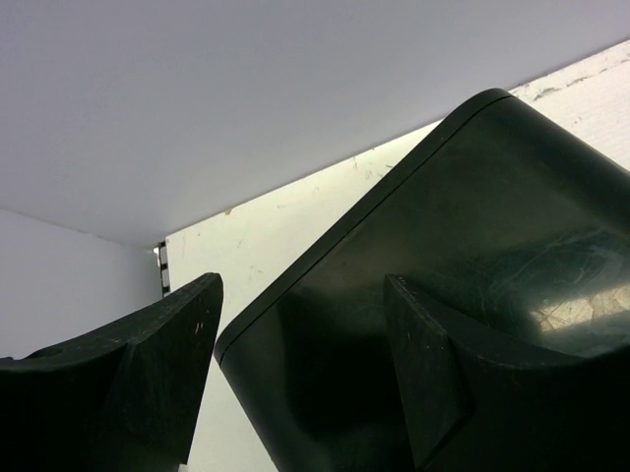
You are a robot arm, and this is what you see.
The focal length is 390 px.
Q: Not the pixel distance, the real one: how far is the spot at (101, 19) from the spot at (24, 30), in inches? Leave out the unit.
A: 1.6
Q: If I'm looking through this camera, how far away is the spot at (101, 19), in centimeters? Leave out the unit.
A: 20.7
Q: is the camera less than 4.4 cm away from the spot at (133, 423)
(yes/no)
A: No.
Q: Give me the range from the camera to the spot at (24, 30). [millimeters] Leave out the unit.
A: 204
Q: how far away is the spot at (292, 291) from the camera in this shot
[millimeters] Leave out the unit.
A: 163
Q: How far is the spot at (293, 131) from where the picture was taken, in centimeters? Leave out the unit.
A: 32.8
